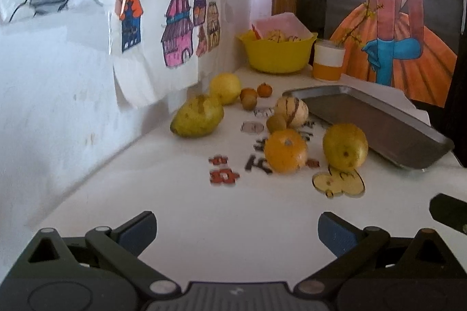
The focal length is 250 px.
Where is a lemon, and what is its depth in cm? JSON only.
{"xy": [225, 87], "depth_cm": 41.2}
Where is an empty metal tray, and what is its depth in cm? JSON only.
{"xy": [372, 123], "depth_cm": 39.6}
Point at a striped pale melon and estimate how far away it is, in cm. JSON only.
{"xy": [292, 110], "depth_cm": 34.1}
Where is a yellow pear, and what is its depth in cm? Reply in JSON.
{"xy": [345, 147], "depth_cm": 25.0}
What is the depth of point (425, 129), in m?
0.370
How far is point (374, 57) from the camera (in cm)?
82.9
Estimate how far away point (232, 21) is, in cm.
57.7
